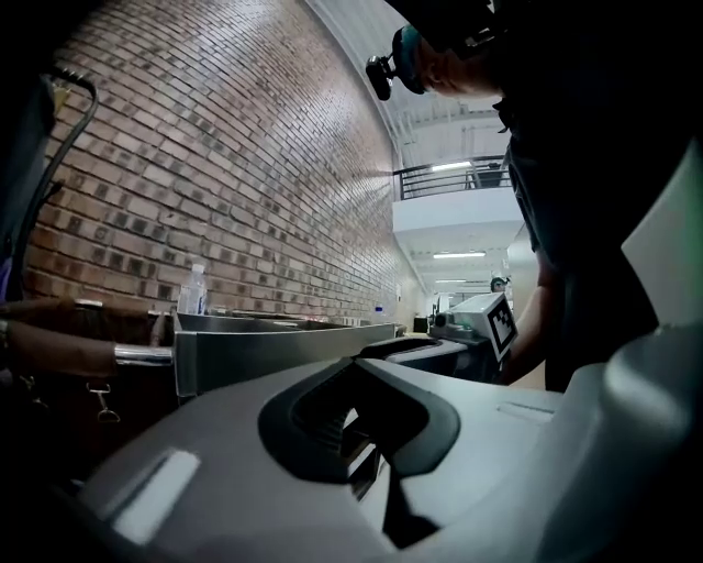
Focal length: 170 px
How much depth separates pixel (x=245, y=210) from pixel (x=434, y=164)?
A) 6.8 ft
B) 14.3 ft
A
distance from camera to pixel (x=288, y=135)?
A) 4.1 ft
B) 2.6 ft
B
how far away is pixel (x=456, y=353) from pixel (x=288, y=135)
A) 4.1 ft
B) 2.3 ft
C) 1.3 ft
A
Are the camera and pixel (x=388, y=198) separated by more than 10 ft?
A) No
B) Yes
A
